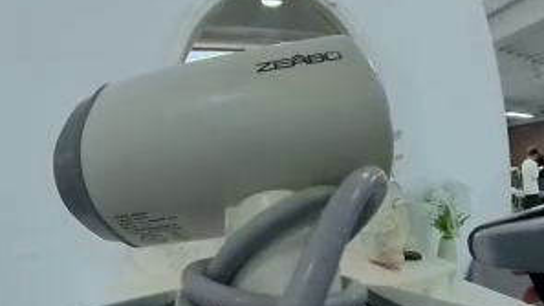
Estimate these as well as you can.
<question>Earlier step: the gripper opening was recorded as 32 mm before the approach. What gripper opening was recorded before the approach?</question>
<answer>32 mm</answer>
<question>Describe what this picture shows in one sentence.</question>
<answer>A beige and grey hair dryer with a thick grey cord fills the view in front of a white wall with an arched mirror or opening, with a vase of greenery behind it and a person in the background at the right.</answer>
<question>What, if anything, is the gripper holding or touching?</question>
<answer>Seemingly the hair dryer, though contact isn't clearly visible</answer>
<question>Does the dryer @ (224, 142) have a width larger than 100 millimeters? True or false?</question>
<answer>False.</answer>
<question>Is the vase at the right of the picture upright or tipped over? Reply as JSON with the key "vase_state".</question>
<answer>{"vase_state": "upright"}</answer>
